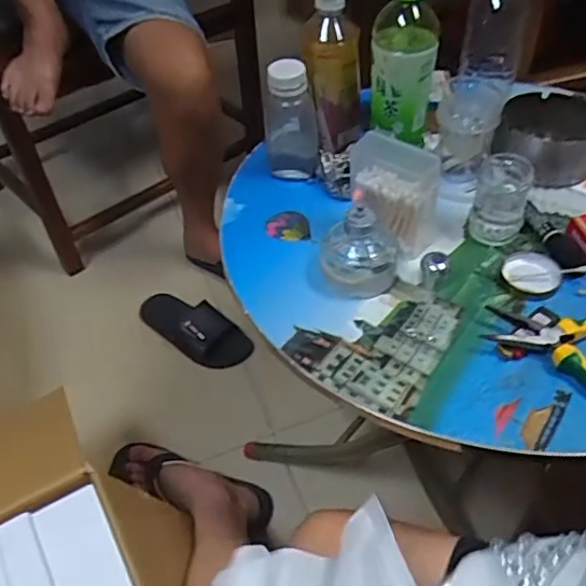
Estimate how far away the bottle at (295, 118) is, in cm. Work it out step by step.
Opposite edges: (288, 58), (294, 179)
Actual size ≈ 13.6 cm
Size in the image = √((294 − 288)² + (179 − 58)²) = 121 px
Focal length ≈ 600 px
Depth = focal length × actual size / size in the image = 600 × 13.6 / 121 = 67.4 cm
